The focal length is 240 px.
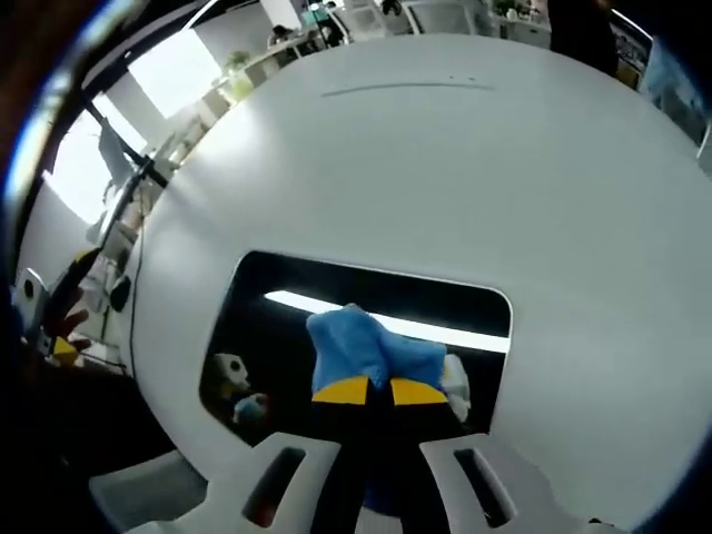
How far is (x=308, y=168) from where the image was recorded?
240mm

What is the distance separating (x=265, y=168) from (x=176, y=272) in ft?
0.630

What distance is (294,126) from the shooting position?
30.7 cm

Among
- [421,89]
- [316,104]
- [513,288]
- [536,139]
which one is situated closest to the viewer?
[513,288]

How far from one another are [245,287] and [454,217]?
0.610 feet

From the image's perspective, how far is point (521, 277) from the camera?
0.136 metres

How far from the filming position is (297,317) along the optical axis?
16.4 centimetres

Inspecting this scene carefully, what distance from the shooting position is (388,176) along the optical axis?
20.2cm

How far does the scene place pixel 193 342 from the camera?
190mm

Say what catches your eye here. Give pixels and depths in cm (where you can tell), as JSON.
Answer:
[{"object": "blue cleaning cloth", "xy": [362, 346], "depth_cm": 11.6}, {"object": "dark rectangular mirror", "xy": [417, 300]}]

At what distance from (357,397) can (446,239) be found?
12.3 cm

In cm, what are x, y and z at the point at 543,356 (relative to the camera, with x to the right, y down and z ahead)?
(11.1, 5.3, 11.2)

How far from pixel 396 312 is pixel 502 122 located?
0.818 feet

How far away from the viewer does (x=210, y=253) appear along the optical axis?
234 millimetres

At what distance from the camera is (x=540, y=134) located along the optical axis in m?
0.182

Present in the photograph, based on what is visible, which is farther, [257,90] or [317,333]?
[257,90]

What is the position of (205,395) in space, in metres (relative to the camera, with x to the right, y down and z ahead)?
(-0.152, 0.115, 0.157)

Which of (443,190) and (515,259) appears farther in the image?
(443,190)
